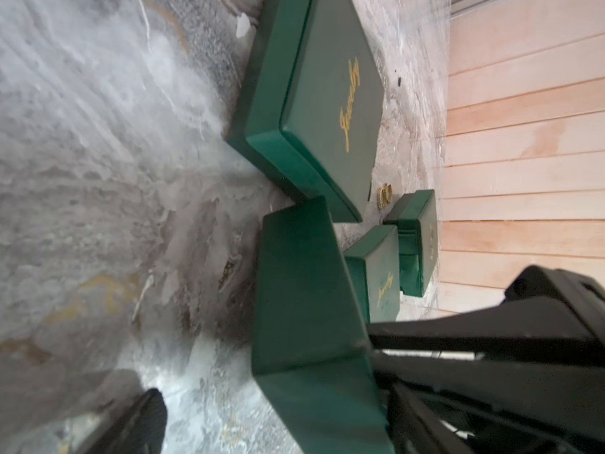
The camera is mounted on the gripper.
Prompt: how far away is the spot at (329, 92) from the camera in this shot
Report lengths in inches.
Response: The spot at (329, 92) sits about 4.9 in away.

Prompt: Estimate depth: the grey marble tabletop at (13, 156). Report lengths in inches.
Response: Somewhere near 2.4 in.

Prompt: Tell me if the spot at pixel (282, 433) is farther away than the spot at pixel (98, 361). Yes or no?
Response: yes

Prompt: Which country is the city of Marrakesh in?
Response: Morocco

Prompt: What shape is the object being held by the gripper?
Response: It is a rectangular block shape with flat sides and straight edges.

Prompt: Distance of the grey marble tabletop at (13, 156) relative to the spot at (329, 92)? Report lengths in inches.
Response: approx 4.3 in

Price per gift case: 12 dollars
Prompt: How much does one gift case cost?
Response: 12 dollars

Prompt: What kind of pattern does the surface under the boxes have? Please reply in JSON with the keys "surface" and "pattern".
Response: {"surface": "tabletop", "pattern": "cloudy, marble-like streaks"}

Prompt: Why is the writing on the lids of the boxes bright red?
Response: The writing on the lids is actually gold, not red.

